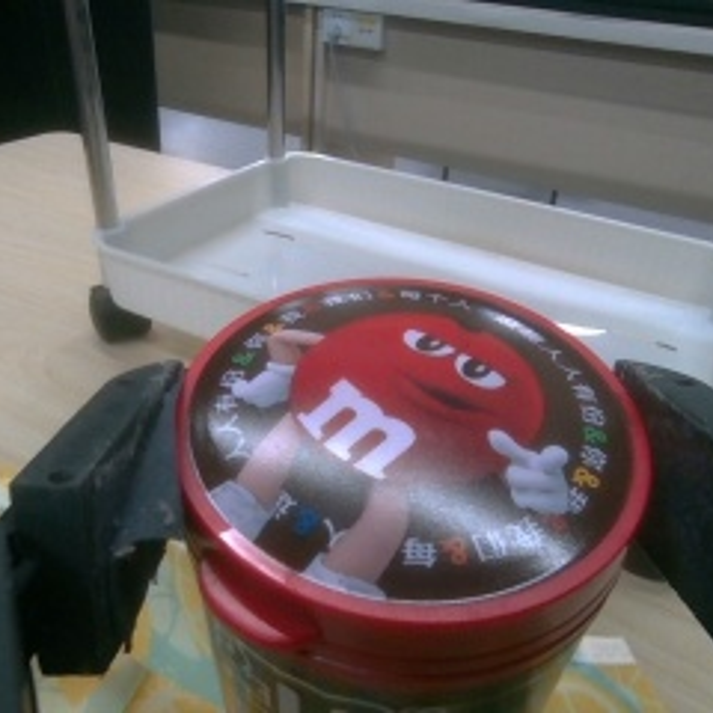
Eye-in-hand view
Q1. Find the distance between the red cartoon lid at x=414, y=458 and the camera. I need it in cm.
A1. 7.8 centimeters

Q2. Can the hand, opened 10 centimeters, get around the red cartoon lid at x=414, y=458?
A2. Yes

